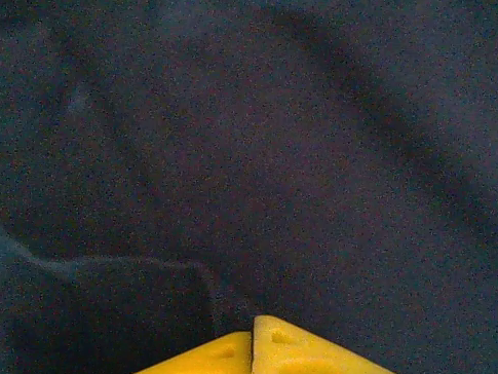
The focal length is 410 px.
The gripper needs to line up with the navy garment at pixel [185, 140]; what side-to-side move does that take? 26 millimeters left
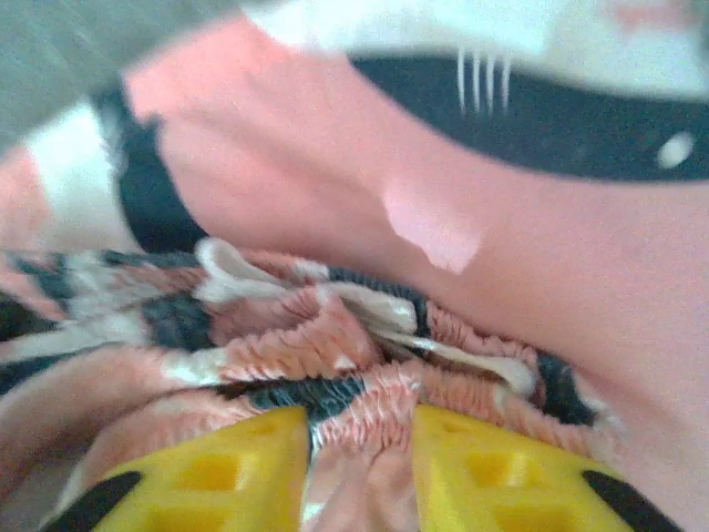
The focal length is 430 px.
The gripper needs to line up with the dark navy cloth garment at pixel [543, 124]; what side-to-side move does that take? 35 millimeters right
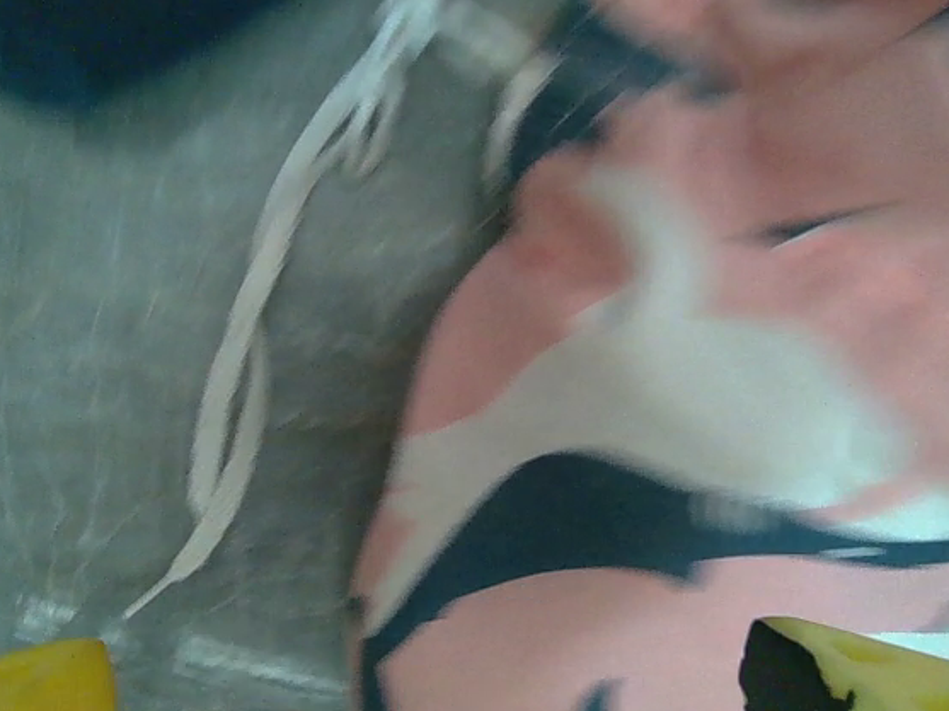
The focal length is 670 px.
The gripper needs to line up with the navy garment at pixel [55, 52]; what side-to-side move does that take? 83 millimeters left
